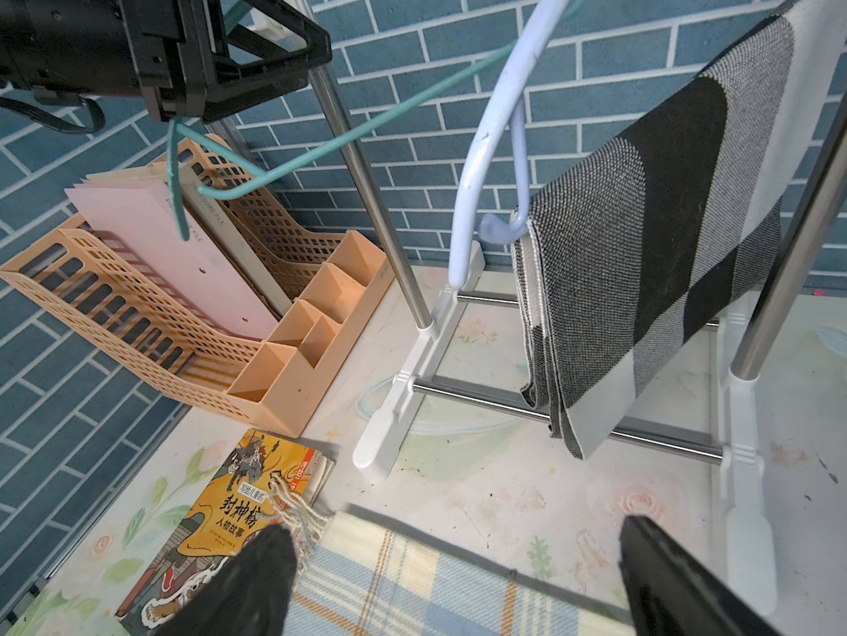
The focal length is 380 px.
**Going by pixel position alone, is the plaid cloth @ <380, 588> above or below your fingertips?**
below

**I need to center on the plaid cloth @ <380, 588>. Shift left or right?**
left

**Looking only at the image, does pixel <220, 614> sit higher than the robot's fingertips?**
no

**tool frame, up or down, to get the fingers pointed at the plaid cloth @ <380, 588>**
down

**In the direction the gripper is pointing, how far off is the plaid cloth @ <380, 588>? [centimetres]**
around 16.0 centimetres

